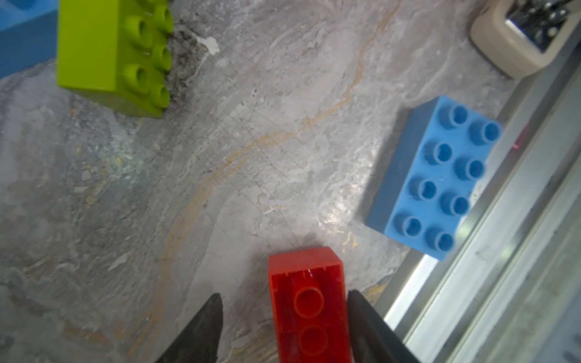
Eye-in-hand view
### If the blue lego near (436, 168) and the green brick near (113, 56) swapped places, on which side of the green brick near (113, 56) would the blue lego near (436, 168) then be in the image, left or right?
left

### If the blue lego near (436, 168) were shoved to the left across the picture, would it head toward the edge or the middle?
the middle

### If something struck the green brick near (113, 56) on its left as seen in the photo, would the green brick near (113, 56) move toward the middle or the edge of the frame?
the middle

